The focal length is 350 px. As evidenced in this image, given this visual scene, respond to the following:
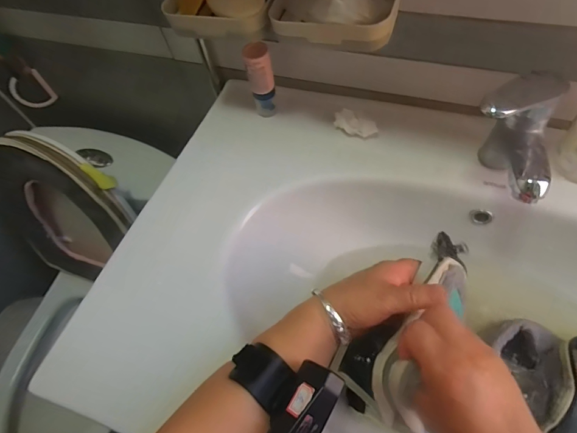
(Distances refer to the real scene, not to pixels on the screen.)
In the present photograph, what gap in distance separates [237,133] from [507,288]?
1.420 ft

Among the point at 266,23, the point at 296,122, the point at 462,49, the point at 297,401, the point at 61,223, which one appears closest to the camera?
the point at 297,401

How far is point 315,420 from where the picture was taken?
0.260m

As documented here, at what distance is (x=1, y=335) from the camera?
3.158 feet

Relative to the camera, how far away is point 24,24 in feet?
2.207

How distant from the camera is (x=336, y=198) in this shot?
0.481 meters

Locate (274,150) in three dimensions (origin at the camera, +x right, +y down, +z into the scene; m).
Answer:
(-0.020, -0.096, 0.502)

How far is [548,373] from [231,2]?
1.831 feet

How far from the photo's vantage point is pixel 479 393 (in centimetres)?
24.6

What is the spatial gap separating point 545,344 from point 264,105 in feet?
1.589

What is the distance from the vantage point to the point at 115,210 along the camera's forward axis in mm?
649

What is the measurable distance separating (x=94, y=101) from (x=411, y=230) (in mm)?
745

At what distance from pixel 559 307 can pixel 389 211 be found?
9.54 inches

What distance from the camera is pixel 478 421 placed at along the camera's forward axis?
24.3 cm

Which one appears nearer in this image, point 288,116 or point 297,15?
point 297,15

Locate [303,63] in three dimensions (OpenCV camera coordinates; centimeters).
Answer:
(2.6, -26.1, 58.2)

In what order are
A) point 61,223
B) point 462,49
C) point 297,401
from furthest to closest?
point 61,223 > point 462,49 > point 297,401

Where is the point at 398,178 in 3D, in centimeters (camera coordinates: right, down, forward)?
(14.9, -5.2, 46.6)

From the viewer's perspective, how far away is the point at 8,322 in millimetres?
990

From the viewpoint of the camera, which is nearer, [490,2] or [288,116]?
[490,2]

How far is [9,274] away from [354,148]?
118.1cm

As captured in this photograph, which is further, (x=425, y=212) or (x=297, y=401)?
(x=425, y=212)

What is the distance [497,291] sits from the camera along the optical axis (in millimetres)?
463
